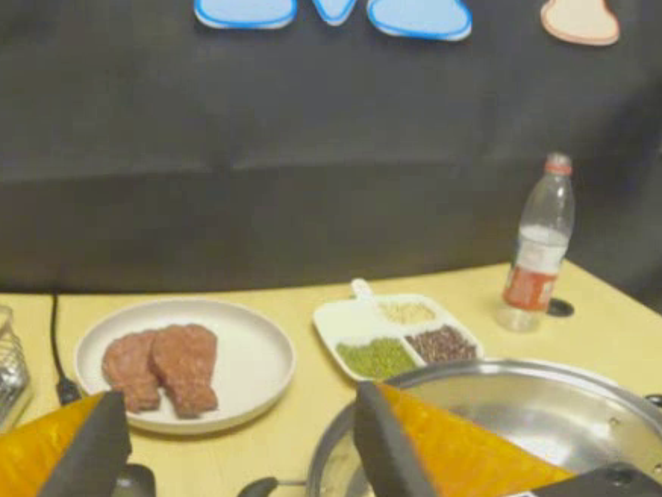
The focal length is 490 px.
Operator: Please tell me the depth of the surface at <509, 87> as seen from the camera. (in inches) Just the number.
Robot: 22.5
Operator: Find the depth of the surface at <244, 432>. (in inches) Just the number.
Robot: 13.8
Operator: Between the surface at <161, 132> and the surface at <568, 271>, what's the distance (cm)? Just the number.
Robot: 60.8
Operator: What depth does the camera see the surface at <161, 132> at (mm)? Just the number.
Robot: 476
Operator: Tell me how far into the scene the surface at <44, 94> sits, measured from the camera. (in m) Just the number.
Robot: 0.417
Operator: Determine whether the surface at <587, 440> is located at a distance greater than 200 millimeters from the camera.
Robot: yes
